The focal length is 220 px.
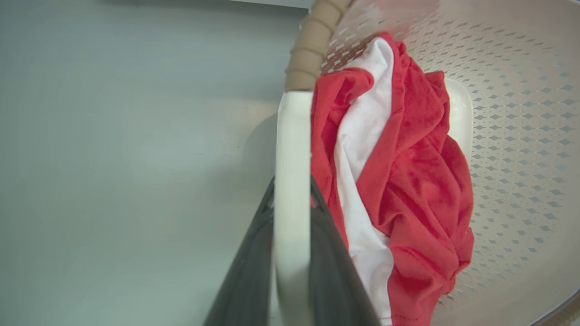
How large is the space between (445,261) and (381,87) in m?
0.121

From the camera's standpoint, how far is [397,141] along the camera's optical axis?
147 mm

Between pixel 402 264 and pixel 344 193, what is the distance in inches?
2.44

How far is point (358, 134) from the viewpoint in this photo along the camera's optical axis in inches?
5.64

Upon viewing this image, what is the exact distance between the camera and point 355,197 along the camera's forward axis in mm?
139

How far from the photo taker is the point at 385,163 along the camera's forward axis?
142 mm

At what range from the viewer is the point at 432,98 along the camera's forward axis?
0.159 meters

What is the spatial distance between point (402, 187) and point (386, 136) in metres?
0.036

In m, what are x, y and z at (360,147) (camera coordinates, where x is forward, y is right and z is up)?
(0.145, 0.046, 0.017)

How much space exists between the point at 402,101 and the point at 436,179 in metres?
0.060

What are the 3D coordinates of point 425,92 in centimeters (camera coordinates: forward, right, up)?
(15.9, 9.9, 5.9)

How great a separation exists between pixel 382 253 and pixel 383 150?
70 mm

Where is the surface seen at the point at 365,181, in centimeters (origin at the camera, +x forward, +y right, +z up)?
(14.4, 4.9, -0.6)

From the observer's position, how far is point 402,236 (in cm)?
14.2

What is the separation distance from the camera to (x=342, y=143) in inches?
5.40

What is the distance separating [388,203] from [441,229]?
0.038 metres

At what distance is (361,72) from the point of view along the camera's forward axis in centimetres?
13.6

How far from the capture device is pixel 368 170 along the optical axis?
0.473 feet
